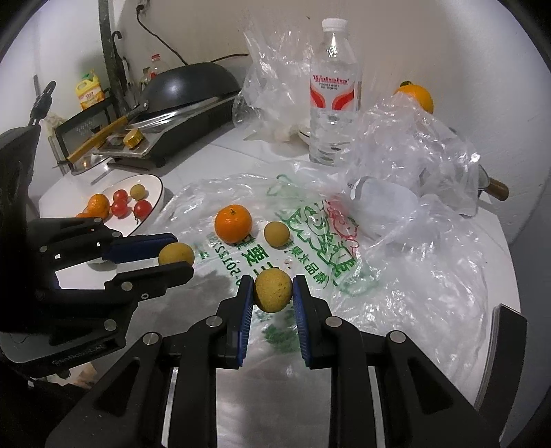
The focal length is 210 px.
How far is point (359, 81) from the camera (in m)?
0.185
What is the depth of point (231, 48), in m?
0.493
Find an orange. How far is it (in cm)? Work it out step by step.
Position in the image: (232, 221)
Edges: (215, 232), (250, 215)
Size in pixels = √((250 − 215)² + (232 − 215)²) = 39 px
Real size ≈ 4.0 cm
Distance from the camera = focal length × real size ÷ size in pixels = 210 × 4.0 ÷ 39 = 21.5 cm
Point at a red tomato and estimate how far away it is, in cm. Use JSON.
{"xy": [142, 209], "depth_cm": 24.3}
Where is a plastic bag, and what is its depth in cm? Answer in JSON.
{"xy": [272, 103], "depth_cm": 27.7}
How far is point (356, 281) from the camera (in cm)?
17.6
